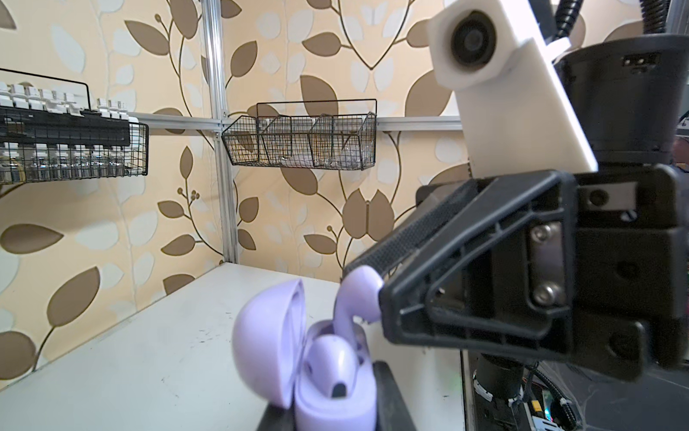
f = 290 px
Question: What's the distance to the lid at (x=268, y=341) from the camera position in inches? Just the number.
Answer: 3

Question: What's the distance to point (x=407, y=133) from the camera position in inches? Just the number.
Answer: 29

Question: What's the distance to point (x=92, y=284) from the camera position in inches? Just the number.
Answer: 24

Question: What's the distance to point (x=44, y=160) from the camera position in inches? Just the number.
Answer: 15

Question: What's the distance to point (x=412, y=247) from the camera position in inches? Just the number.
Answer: 4

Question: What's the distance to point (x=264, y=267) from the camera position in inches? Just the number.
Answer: 39

